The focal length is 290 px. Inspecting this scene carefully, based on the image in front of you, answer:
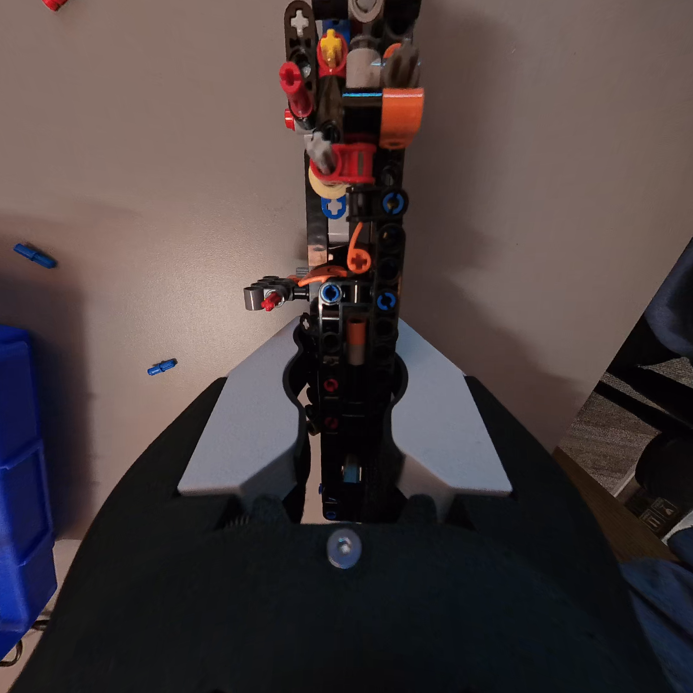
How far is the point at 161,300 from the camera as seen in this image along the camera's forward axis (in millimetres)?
173

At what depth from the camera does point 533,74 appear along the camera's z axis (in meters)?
0.150

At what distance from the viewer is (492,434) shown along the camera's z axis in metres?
0.074

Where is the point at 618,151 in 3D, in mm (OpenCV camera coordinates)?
(158, -113, 169)

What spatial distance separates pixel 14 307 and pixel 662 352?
1.859 feet

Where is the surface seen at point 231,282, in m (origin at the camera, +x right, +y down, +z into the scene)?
(-0.069, -0.038, 0.174)

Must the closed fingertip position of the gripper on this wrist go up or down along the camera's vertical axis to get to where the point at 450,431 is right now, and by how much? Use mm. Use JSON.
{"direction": "down", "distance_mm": 37}

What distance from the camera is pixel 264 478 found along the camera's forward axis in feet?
0.214

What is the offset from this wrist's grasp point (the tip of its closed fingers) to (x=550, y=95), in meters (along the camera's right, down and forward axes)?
(0.108, -0.118, 0.003)

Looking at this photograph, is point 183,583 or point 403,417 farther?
point 403,417

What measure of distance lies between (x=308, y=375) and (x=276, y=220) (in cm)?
10.1

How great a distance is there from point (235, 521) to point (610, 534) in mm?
523

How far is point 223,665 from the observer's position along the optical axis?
0.125 ft

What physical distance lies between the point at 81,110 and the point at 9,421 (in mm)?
156

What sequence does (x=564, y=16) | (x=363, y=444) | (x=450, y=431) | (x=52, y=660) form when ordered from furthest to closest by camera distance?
(x=564, y=16) > (x=363, y=444) > (x=450, y=431) > (x=52, y=660)

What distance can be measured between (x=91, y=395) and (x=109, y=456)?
0.167 ft

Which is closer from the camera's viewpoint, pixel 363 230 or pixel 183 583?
pixel 183 583

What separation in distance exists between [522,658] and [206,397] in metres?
0.084

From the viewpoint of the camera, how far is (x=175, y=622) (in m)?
0.041

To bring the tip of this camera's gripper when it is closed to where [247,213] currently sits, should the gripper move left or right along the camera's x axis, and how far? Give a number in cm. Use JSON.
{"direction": "left", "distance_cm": 5.5}

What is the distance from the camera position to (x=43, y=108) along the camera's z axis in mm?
134

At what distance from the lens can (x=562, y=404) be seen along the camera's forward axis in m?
0.237

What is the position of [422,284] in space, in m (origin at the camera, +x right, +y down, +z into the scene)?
(0.049, -0.040, 0.187)

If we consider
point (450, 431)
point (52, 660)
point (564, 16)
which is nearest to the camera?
point (52, 660)

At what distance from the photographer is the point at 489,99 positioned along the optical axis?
0.500ft

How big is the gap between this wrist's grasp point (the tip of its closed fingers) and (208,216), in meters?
0.094
